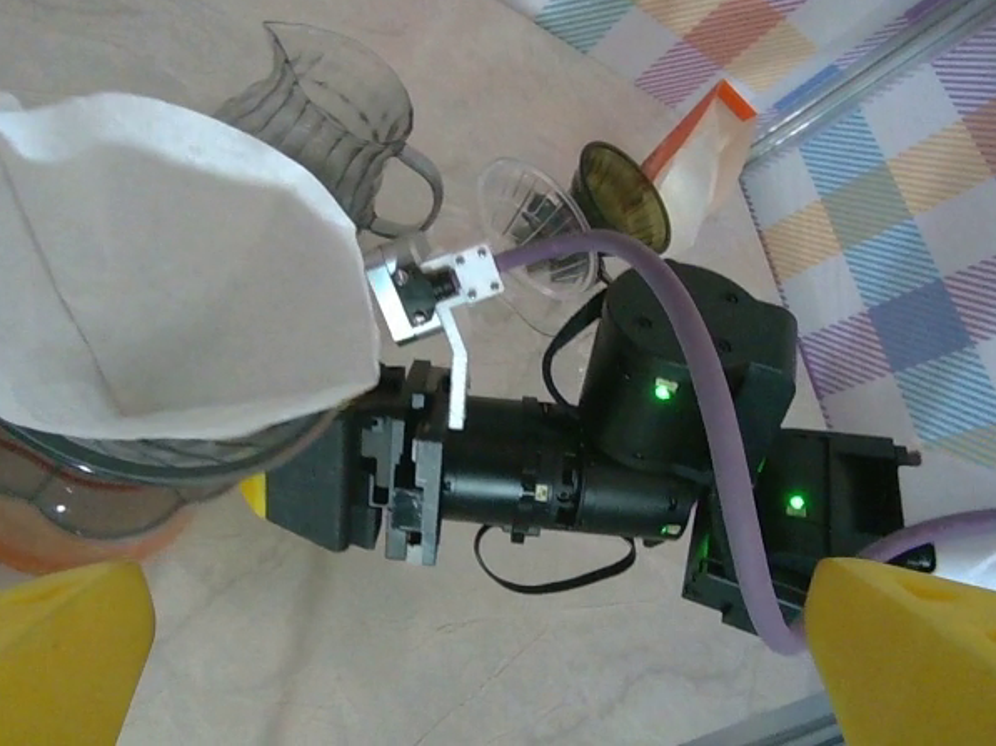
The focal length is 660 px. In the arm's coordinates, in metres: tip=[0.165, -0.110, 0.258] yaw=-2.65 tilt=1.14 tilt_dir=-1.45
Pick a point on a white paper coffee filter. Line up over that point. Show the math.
White paper coffee filter: at (105, 216)
Going straight down, the gripper lands at: (89, 694)
Error right in the image ≈ -0.058 m, after correcting for the viewing angle (in raw pixels, the point is right of the landing spot)
Error up in the image ≈ 0.100 m
Image right, in the arm's axes = (cos(yaw), sin(yaw)) = (cos(-2.65), sin(-2.65)) = (-0.882, -0.472)
Image up, in the arm's axes = (-sin(yaw), cos(yaw)) = (0.472, -0.882)
Move = error right × image right + error up × image up = -0.058 × (-0.882, -0.472) + 0.100 × (0.472, -0.882) = (0.098, -0.061) m
Goal = tip + move = (0.165, -0.110) + (0.098, -0.061) = (0.263, -0.171) m
Distance to move = √(0.098² + (-0.061)²) = 0.115 m
Lined up before moving (within 0.02 m)? 0.115 ≥ 0.02, so no
